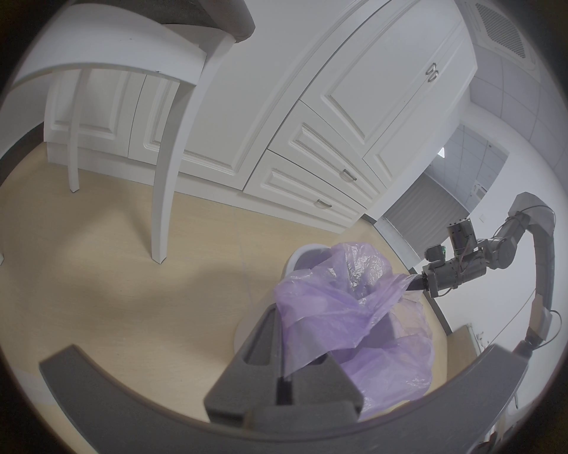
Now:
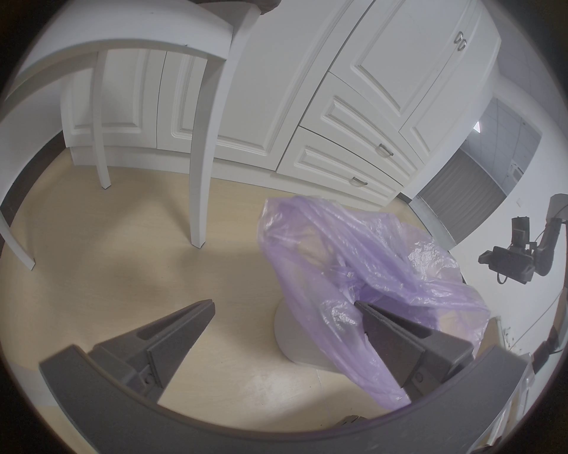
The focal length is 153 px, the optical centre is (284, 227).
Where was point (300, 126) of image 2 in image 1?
[268, 149]
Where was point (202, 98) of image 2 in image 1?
[172, 118]
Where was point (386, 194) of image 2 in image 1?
[350, 216]
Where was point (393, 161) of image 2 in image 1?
[356, 185]
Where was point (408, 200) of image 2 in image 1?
[372, 221]
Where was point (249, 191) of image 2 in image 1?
[215, 209]
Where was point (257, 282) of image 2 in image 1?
[217, 300]
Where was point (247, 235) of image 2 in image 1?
[209, 253]
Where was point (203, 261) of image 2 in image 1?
[162, 277]
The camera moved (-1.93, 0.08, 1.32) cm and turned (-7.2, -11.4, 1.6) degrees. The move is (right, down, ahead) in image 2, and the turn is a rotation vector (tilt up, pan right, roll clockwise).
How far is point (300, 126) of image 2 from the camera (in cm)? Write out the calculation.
In image 1: (268, 149)
Lens distortion: too large to triangulate
Depth by eye ~ 42.1 cm
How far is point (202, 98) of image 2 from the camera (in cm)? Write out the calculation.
In image 1: (172, 118)
Lens distortion: too large to triangulate
Depth by eye ~ 12.6 cm
